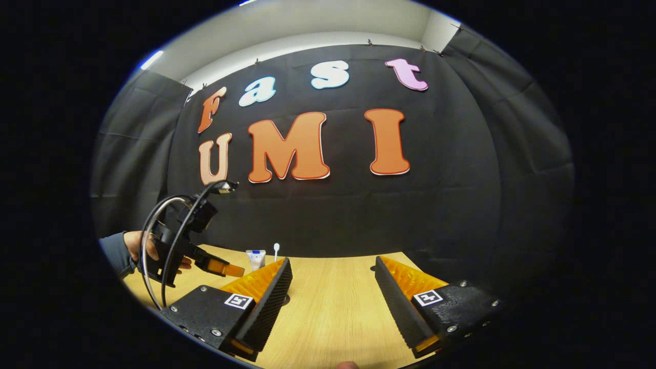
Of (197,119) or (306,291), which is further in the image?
(197,119)

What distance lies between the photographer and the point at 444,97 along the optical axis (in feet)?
1.711

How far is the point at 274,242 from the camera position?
28.56 inches

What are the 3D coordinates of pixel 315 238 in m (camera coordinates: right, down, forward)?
(-0.038, 0.181, 0.690)

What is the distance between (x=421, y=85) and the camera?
1.749ft

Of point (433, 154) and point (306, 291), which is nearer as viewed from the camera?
point (306, 291)

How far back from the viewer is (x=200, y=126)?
0.760 metres

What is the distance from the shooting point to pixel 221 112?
721mm

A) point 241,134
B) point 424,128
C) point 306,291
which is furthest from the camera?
point 241,134

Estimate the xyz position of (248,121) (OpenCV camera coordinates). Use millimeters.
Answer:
(-376, -443, 689)

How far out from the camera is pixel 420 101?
0.550 metres

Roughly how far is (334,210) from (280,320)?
1.597ft

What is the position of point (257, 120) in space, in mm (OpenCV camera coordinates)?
(-322, -431, 679)

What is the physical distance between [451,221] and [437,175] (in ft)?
0.787

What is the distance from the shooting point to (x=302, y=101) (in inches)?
24.94

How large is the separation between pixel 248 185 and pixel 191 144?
0.608 m

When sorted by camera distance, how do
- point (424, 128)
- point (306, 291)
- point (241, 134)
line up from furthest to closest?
1. point (241, 134)
2. point (424, 128)
3. point (306, 291)

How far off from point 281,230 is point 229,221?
0.980 feet

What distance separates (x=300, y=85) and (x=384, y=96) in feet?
1.292

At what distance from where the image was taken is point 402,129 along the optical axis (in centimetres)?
58.4

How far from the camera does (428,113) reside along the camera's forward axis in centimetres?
55.2

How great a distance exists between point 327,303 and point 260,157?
2.245 ft

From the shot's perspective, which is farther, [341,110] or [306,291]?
[341,110]
